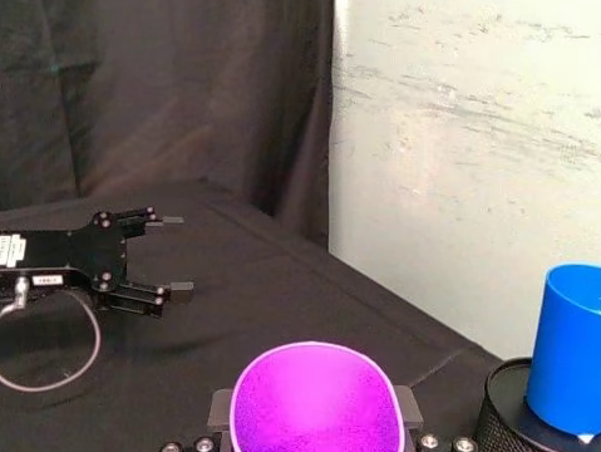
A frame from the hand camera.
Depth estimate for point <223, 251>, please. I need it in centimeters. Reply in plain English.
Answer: Looking through the camera, point <223, 251> is about 65.7 cm away.
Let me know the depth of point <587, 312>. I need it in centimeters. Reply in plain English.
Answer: Point <587, 312> is at a depth of 24.5 cm.
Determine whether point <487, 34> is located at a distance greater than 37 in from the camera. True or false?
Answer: False.
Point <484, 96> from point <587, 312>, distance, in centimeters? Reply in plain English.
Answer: The actual distance between point <484, 96> and point <587, 312> is close to 57.0 cm.
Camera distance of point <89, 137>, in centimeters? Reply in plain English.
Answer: The distance from the camera to point <89, 137> is 80.9 cm.
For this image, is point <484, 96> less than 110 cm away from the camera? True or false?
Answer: True.
